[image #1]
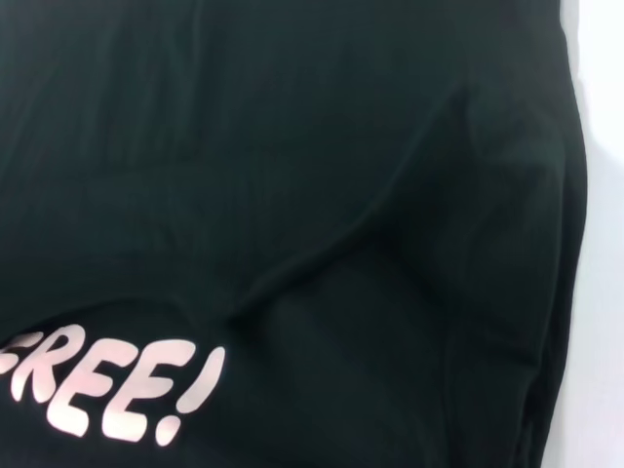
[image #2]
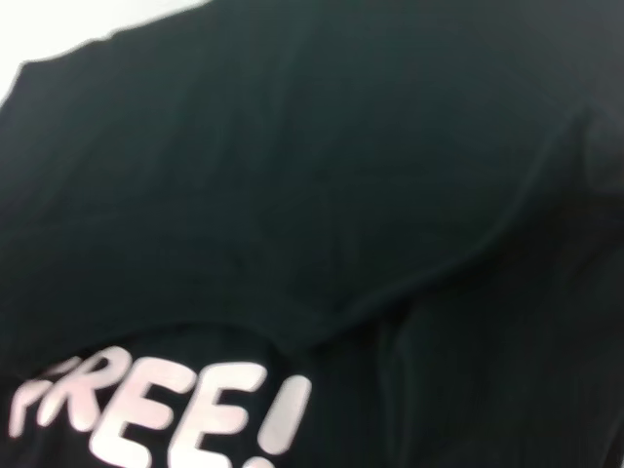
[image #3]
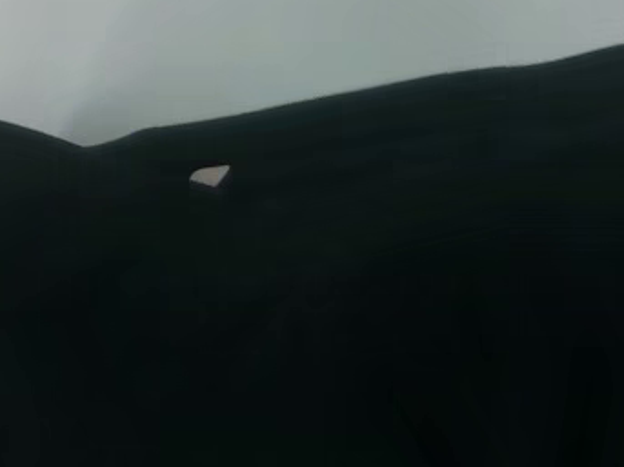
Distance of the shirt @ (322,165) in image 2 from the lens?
33.8 cm.
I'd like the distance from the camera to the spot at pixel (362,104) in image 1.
31.4 cm.
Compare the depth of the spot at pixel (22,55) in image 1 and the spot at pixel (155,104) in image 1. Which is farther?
The spot at pixel (22,55) in image 1.
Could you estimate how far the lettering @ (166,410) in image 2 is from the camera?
28.6 cm.
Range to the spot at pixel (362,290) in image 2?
28.0 cm.
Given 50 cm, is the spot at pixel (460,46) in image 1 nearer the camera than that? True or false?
True.
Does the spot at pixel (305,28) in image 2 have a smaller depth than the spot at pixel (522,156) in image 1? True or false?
False.
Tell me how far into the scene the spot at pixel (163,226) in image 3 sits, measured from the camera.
30.7 cm.
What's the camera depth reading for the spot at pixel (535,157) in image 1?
26.8 cm.
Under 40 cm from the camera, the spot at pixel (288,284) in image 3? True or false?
True.
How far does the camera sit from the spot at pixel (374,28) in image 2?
38.9 cm.
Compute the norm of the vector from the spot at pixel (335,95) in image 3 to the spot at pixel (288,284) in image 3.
5.9 cm.
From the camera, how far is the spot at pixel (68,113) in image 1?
42.7 cm.
